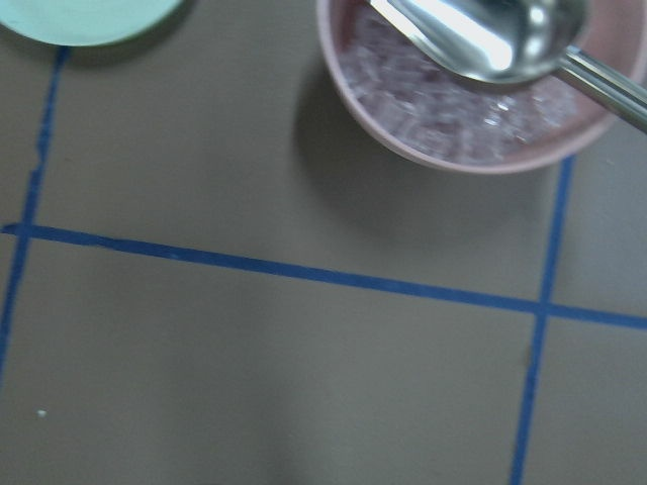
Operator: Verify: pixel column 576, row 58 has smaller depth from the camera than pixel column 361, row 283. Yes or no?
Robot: yes
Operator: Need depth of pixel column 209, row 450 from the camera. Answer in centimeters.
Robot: 35.2 cm
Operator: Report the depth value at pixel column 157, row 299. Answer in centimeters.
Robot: 35.3 cm
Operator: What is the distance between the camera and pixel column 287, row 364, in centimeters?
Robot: 35.7 cm
